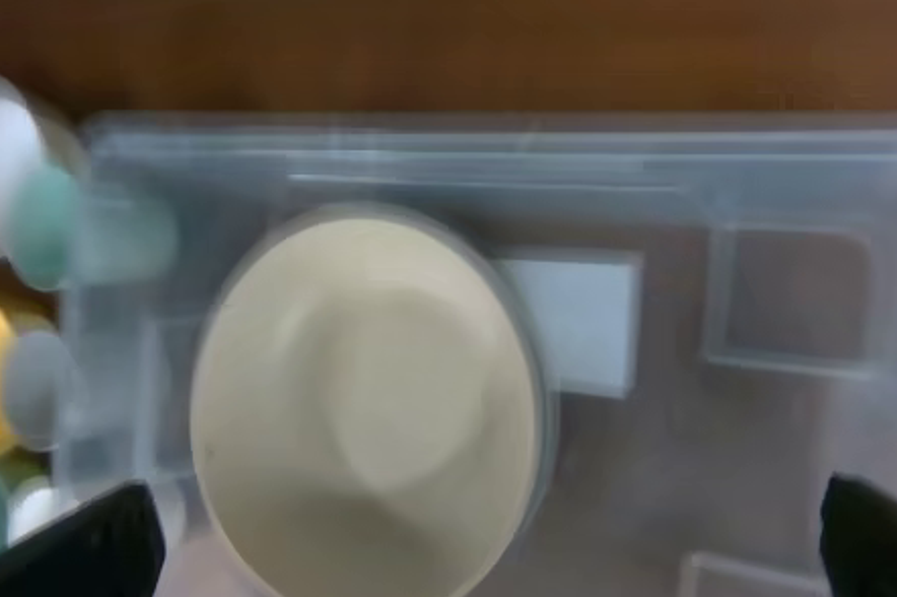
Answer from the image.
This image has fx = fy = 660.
In the left-right direction, the beige bowl at column 366, row 382 is displaced from the claw by 6.6 centimeters to the left.
The forward offset of the beige bowl at column 366, row 382 from the gripper's fingertips along the tool axis is 25.7 centimeters.
